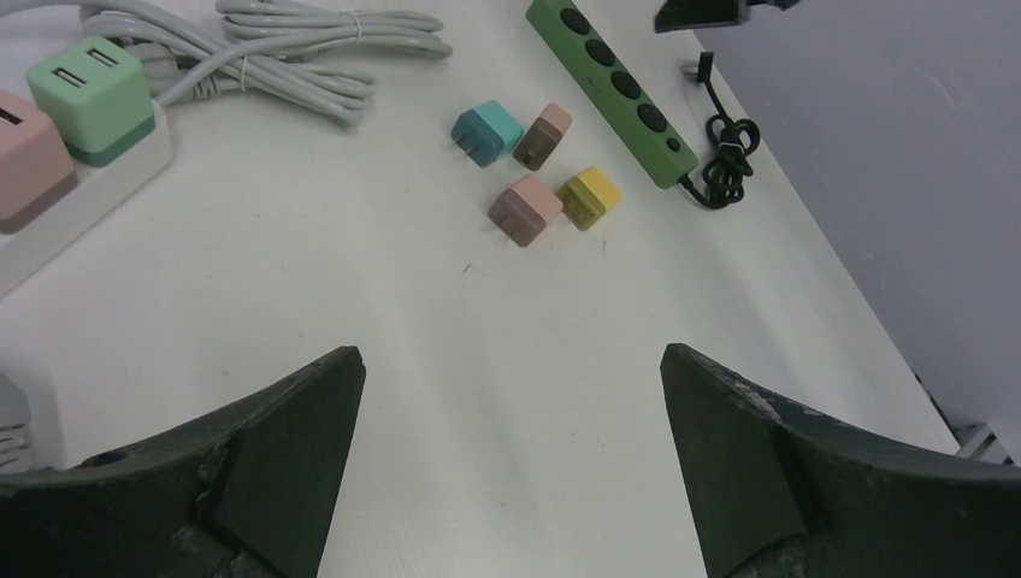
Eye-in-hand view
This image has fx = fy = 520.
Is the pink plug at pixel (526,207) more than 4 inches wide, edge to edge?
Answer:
no
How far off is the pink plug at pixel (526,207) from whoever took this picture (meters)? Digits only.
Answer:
0.392
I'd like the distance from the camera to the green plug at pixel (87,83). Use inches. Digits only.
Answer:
9.0
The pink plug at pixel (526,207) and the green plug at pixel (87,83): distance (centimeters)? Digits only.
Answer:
25.8
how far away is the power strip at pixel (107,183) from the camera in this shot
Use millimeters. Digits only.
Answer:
266
